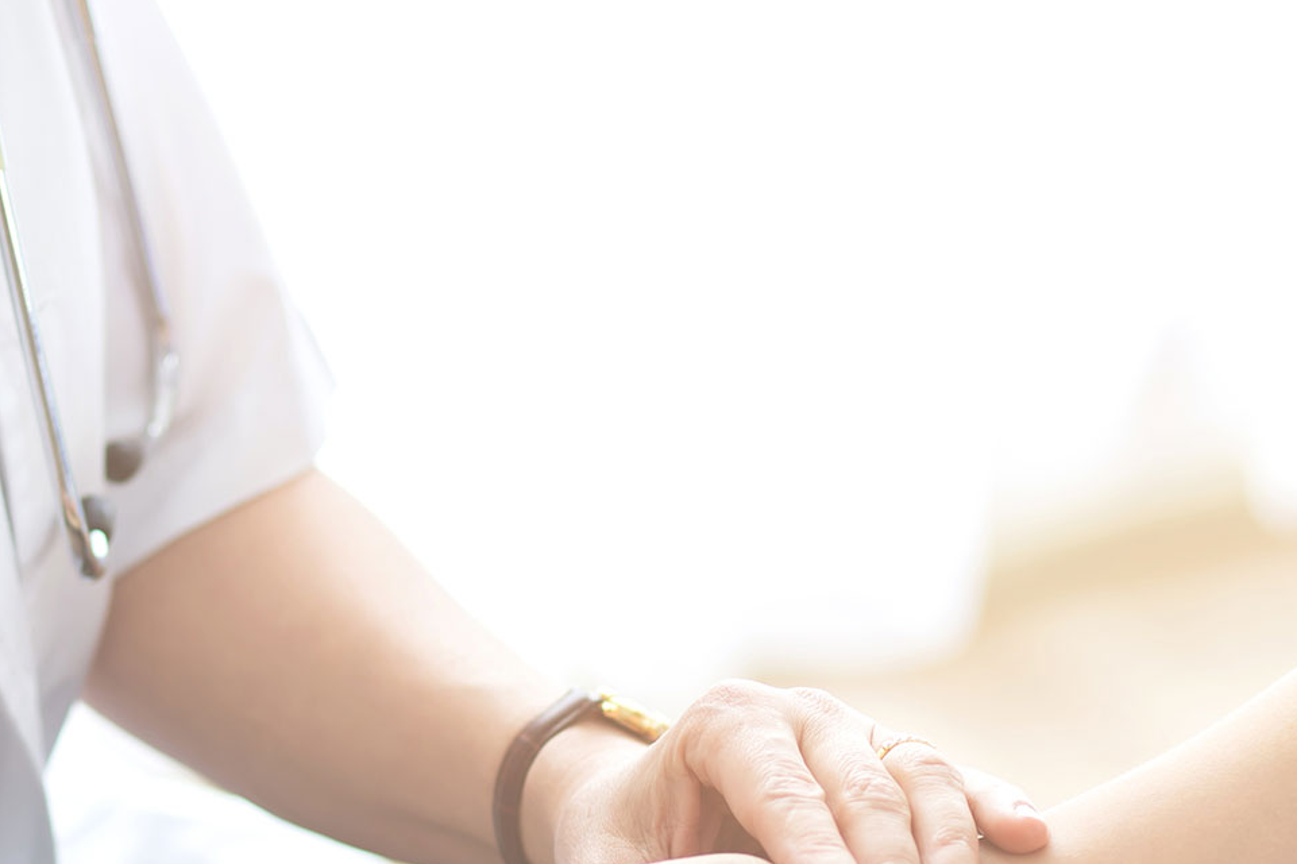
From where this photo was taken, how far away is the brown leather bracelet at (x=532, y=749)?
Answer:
82.8 cm
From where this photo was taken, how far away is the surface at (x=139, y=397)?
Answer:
87.7 cm
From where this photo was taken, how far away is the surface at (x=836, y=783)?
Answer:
72.4 cm
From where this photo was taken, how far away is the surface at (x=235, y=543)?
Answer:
87.9 cm
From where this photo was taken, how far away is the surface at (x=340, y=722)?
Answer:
86.7 cm
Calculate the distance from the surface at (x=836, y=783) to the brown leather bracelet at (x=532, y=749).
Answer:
12.9 cm
